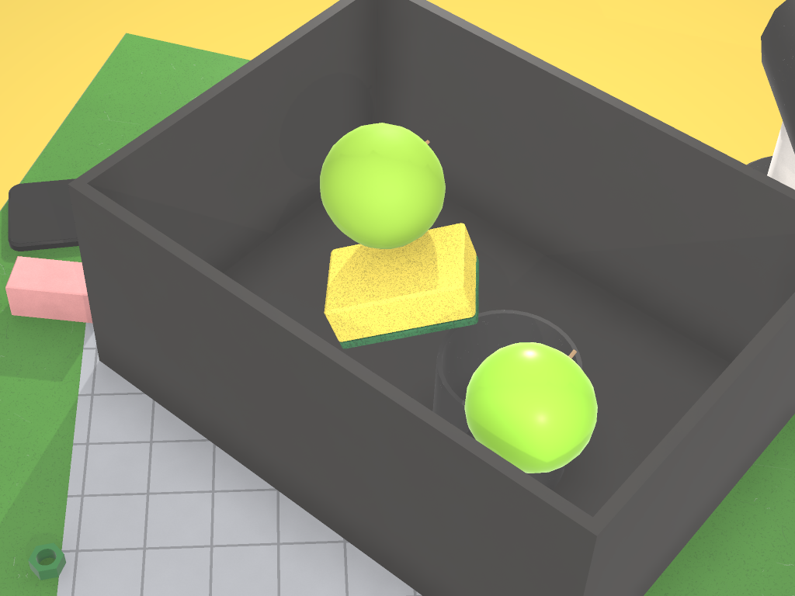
Give me the range from the camera to the sponge at [403, 288]. In mm, please. Tell me briefly.
Depth: 948 mm.
Estimate how far from the lens the block at [48, 289] is. In mm, please. Answer in a sentence.
The block at [48, 289] sits about 1060 mm away.
Tell me the distance between the nut at [43, 554] and pixel [625, 184]. In mm, please. Tell me briefly.
Close to 461 mm.
How far off is the nut at [43, 554] from whoever took this picture? In mm, please. Answer in a sentence.
It's 942 mm away.
How much distance separates the camera from pixel [31, 361]? In mm, please. Tell me briefly.
Somewhere near 1056 mm.
